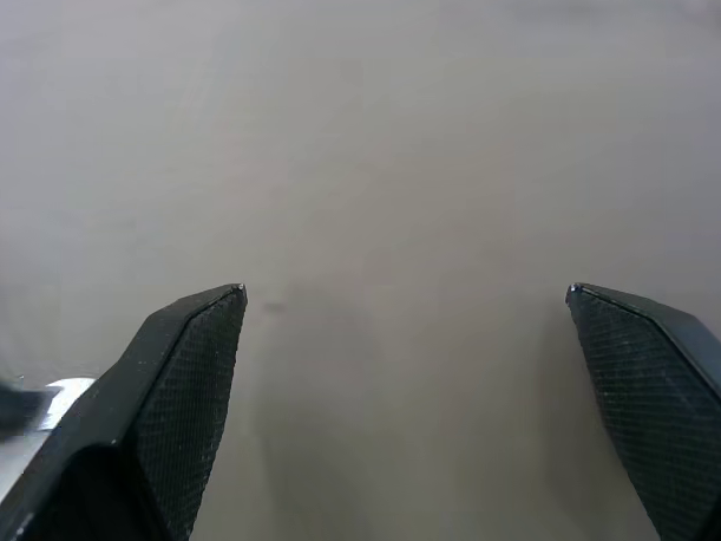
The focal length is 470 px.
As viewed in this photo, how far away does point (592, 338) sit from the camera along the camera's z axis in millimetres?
89

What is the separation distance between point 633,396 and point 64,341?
0.124 meters

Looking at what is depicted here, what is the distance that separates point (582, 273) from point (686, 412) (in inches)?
1.87

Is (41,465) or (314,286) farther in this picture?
(314,286)

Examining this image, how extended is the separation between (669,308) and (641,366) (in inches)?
0.42

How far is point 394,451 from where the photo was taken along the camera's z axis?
8.8 centimetres

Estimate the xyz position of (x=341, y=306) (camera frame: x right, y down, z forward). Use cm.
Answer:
(-0.4, 0.8, 10.7)

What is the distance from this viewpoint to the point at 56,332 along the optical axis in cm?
11.6

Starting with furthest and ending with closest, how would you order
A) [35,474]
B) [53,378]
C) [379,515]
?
[53,378], [379,515], [35,474]

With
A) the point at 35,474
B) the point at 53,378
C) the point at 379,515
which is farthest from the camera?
the point at 53,378

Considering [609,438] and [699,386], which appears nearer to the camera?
[699,386]

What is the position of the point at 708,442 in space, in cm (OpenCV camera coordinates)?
(4.6, 2.3, 6.0)

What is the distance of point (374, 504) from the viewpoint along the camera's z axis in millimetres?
83

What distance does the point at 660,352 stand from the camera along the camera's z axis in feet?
0.227

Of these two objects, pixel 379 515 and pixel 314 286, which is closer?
pixel 379 515

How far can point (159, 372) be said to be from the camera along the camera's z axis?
0.064 metres

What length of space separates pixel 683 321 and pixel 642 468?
25 millimetres

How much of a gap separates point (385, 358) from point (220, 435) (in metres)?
0.037

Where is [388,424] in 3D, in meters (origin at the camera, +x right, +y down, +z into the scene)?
(0.006, 0.030, 0.091)

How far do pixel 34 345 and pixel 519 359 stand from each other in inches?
4.56

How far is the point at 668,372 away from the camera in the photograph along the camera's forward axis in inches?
2.66

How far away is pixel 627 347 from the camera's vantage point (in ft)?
0.257

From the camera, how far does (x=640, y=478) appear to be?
0.074m
